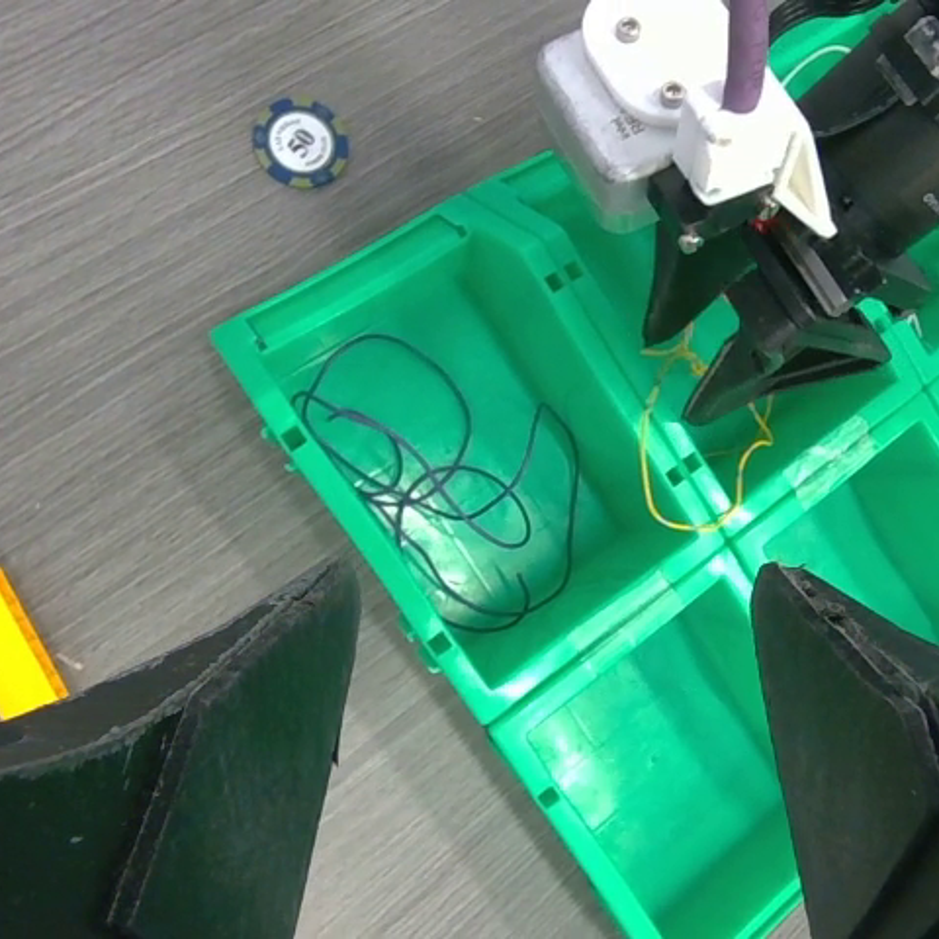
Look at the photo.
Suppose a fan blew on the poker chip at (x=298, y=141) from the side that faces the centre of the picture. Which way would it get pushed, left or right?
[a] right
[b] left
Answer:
[b] left
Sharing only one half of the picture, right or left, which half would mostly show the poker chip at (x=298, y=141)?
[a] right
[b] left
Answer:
[b] left
